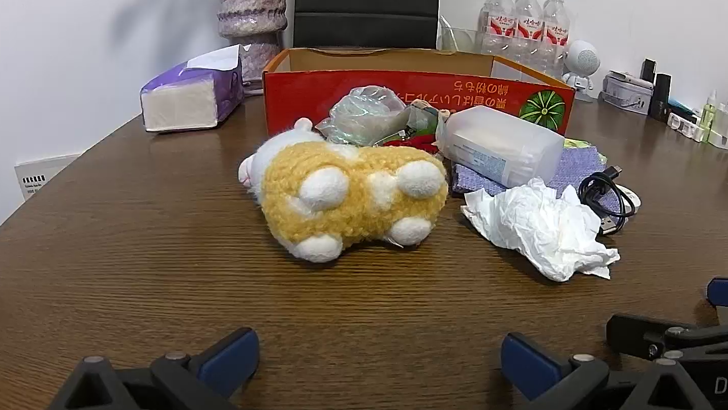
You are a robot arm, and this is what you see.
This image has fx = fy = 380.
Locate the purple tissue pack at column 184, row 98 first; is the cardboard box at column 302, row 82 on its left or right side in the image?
right
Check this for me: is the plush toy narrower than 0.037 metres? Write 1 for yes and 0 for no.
0
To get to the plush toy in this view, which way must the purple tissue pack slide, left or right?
right
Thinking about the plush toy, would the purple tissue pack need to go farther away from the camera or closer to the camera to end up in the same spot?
closer
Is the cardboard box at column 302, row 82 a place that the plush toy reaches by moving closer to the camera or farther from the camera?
farther
